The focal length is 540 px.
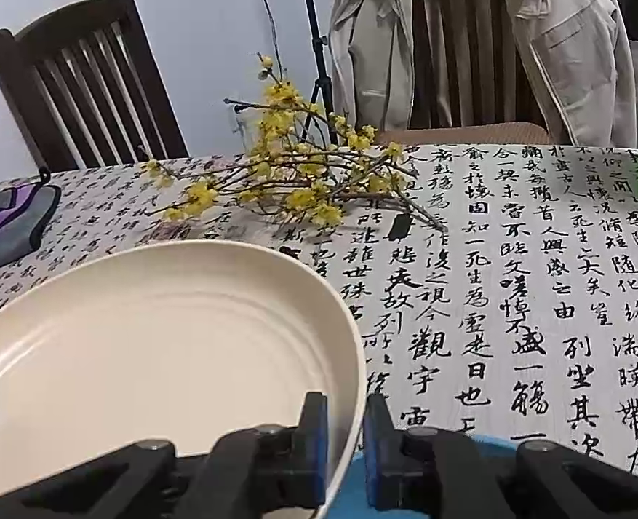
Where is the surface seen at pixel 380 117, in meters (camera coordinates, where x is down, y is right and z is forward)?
(-0.320, 0.137, 1.186)

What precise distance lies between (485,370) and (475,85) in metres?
0.963

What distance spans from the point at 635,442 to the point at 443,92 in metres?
1.022

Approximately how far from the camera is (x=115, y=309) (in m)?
0.229

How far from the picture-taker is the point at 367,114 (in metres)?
1.185

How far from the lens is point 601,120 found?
102.7cm

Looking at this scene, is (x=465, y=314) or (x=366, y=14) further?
(x=366, y=14)

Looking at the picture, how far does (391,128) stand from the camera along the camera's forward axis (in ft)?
3.900

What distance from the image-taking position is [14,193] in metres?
0.683

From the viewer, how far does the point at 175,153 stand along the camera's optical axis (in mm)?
1234

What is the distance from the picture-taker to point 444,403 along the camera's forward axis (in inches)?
12.63

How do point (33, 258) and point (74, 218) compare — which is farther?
point (74, 218)

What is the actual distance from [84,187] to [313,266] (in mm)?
412

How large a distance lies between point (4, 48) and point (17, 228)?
38.1 cm

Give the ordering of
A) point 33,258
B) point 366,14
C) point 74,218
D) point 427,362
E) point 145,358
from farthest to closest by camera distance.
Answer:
point 366,14
point 74,218
point 33,258
point 427,362
point 145,358

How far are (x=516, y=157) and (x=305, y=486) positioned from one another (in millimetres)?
532

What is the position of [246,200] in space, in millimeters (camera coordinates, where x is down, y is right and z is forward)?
(-62, -76, 568)

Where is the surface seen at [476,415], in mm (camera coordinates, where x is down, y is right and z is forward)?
(94, 95, 309)

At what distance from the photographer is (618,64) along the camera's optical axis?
980 millimetres

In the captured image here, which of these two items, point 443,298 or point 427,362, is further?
point 443,298

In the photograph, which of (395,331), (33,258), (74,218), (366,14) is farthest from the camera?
(366,14)

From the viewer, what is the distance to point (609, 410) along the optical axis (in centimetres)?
28.7

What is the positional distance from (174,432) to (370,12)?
41.97 inches
